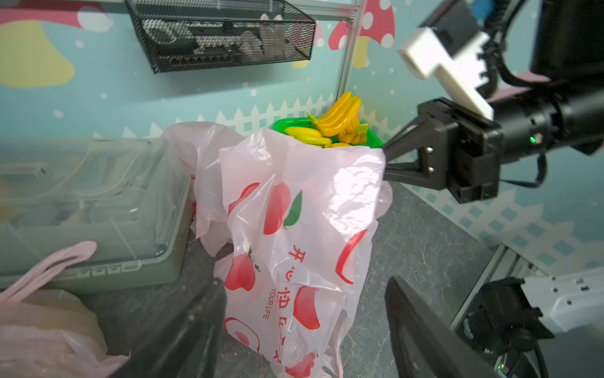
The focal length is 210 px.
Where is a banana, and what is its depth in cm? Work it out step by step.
Position in the image: (305, 131)
Endpoints: (283, 130), (319, 132)
Span in the image = √((319 − 283)² + (132 − 130)²) = 36 px
Physical span ≈ 13.6 cm
Depth = focal length × physical span / span in the image = 210 × 13.6 / 36 = 79.3 cm
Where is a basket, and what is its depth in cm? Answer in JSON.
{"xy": [193, 34], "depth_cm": 38.9}
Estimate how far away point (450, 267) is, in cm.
54.6
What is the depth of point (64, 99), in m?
0.452
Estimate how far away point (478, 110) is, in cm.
17.8
